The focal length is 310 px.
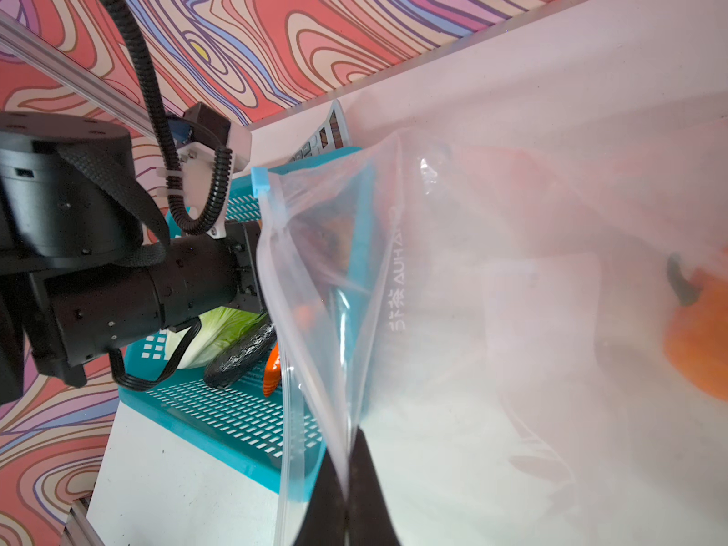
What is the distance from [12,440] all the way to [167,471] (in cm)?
31.5

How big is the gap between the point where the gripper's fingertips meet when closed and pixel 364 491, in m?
0.027

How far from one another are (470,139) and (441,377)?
0.766 ft

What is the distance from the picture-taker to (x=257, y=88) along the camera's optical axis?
0.531 m

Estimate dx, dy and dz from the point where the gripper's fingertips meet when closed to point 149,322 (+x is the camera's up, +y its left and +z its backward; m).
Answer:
(0.022, 0.127, -0.088)

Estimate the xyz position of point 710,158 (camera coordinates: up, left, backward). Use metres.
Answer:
(0.076, -0.245, -0.232)

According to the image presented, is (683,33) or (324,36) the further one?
(324,36)

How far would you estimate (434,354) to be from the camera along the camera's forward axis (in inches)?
11.46

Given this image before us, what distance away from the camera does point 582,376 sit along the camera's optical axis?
233 millimetres

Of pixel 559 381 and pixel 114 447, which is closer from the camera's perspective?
pixel 559 381

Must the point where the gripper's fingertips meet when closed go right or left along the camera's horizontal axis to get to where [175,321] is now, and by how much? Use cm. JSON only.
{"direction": "left", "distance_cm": 12.1}

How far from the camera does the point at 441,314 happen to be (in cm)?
29.7

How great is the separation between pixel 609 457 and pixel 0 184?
1.190ft

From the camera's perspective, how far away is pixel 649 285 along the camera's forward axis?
0.229 meters

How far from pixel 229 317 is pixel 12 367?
0.240 m

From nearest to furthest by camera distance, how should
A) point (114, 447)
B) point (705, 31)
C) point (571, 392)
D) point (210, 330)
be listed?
1. point (571, 392)
2. point (705, 31)
3. point (210, 330)
4. point (114, 447)

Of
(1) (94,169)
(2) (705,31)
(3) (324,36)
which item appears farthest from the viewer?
(3) (324,36)

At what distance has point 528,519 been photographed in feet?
0.743

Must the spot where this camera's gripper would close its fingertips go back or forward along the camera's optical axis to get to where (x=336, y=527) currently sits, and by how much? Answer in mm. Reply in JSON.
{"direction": "back", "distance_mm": 34}

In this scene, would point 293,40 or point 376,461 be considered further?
point 293,40

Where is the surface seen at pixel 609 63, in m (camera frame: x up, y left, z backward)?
(0.174, -0.217, -0.284)

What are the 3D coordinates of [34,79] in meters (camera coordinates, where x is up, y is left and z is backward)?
(0.325, 0.589, -0.510)

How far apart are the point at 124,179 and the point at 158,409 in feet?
0.886

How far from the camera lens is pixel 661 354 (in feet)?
0.709

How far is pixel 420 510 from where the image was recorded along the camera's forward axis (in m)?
0.262

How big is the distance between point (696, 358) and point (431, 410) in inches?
7.08

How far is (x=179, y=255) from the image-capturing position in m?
0.198
